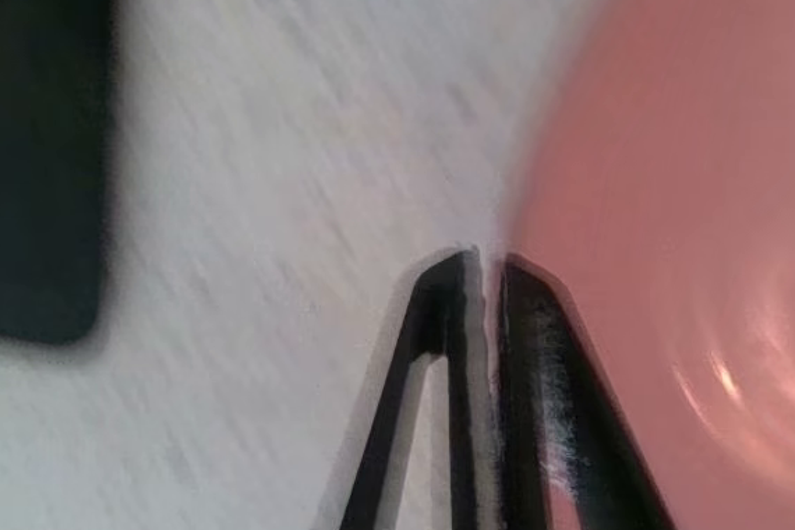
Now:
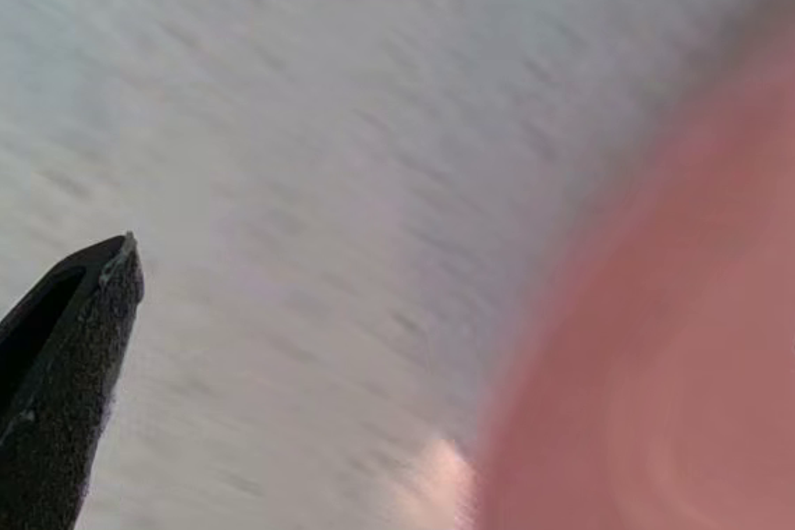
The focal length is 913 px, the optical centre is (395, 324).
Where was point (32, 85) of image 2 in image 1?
[451, 21]
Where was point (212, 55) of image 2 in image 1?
out of view
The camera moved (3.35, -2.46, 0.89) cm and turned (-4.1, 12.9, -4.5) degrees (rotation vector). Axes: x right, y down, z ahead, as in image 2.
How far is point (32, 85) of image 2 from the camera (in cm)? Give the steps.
Same point in image 1: (451, 21)
Lens distortion: small
With the camera's turn undone = (451, 21) rotated by (4.1, -12.9, 4.5) degrees = (270, -59)
Parallax in x = 270 − 32 = 238 px
Pixels from centre = 270 − 395 = -125 px
Depth = (focal length × move right − pixels from centre × move ahead) / parallax = (913 × 3.35 − (-125) × 0.89) / 238 = (3058.55 − (-111.25)) / 238 = 3169.8 / 238 = 13.3 cm
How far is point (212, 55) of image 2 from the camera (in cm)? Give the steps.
Same point in image 1: out of view, so can't triangulate
Estimated depth ≈ 13.5 cm
